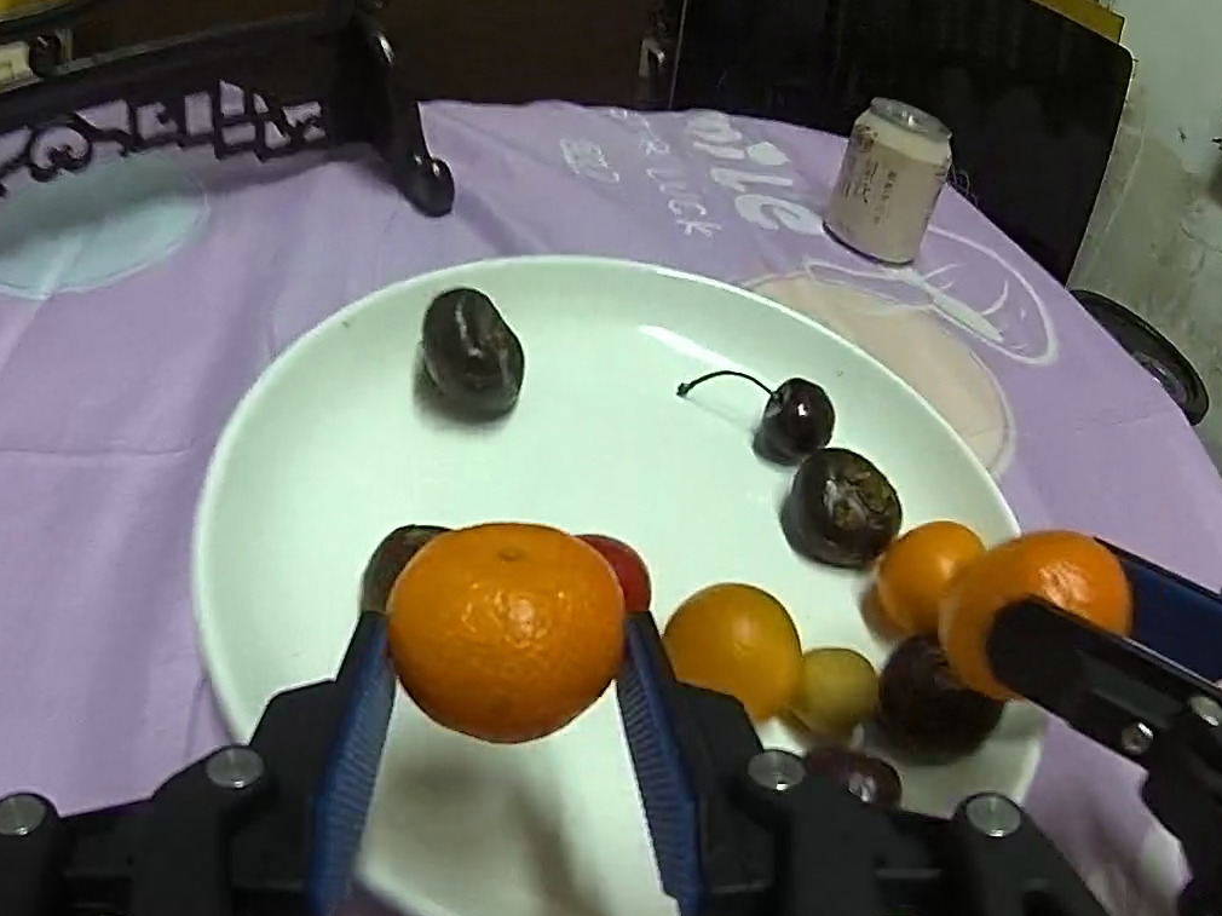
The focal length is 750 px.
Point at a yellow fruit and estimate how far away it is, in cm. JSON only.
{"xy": [836, 685], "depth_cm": 17.2}
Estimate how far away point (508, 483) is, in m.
0.24
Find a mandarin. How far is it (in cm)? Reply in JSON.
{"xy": [508, 629], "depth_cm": 10.4}
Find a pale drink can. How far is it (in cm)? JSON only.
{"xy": [888, 180], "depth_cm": 37.5}
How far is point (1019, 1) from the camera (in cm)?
85.8
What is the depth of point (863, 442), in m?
0.26
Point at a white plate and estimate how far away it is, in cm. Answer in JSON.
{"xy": [309, 445], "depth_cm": 22.4}
